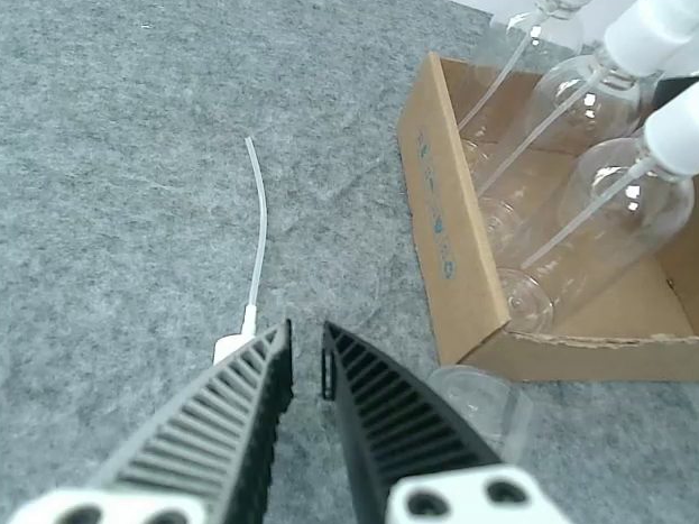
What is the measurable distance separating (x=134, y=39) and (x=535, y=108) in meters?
0.223

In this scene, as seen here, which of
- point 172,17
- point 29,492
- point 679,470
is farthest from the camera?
point 172,17

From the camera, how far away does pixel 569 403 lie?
0.748 feet

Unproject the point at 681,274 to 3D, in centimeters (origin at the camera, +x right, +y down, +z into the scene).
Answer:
(18.5, 0.7, 28.3)

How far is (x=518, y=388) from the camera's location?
0.737 feet

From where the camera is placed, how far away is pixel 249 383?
110mm

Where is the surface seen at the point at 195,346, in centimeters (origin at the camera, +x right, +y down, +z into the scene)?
(-6.0, 3.3, 19.8)

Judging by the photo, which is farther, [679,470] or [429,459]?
[679,470]

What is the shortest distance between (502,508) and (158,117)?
0.247 m

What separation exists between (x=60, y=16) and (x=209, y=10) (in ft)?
0.276

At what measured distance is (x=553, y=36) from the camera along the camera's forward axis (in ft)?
0.781

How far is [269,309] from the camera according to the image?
21.5cm

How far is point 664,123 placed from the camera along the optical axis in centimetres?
16.1

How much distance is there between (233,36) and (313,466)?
0.825ft

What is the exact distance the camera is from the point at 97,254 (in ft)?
0.701

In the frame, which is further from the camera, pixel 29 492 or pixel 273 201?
pixel 273 201

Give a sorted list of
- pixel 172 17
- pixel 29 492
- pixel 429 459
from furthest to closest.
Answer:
pixel 172 17, pixel 29 492, pixel 429 459

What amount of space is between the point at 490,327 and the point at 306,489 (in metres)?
0.090

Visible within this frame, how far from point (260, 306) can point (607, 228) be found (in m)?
0.141

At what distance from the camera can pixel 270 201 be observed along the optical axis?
0.247m

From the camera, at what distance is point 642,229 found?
7.33 inches

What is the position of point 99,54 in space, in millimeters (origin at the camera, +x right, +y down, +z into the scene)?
(-136, -113, 279)

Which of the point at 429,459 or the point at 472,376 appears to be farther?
the point at 472,376
